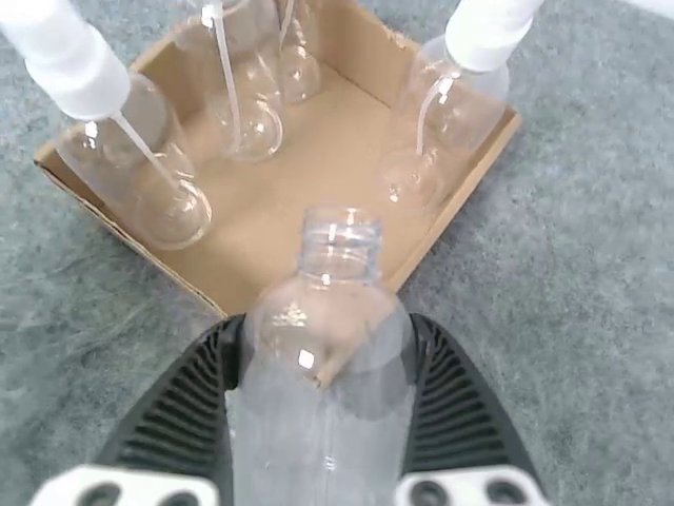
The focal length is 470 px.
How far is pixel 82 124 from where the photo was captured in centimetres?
15.1

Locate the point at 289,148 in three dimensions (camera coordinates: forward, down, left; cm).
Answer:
(26.8, -6.0, 3.2)

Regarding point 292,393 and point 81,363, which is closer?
point 292,393

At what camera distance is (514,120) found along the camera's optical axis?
0.728ft

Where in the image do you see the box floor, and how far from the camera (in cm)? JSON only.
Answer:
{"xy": [315, 158], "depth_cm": 26.7}

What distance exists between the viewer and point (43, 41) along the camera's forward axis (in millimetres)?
119

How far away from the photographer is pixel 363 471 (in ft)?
0.386

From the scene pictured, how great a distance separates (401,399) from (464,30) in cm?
11.7

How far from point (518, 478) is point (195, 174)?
22.5 cm

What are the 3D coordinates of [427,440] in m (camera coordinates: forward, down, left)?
(0.091, 0.035, -0.015)

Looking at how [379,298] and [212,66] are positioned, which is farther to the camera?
[212,66]

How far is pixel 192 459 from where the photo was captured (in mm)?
86

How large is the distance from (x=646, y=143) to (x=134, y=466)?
322mm

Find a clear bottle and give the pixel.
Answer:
[321, 369]

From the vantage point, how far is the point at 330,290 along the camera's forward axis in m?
0.123

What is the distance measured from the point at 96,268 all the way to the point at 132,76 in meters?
0.116

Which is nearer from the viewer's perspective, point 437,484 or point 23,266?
point 437,484

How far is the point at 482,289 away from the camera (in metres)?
0.252

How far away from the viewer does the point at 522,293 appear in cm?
25.3
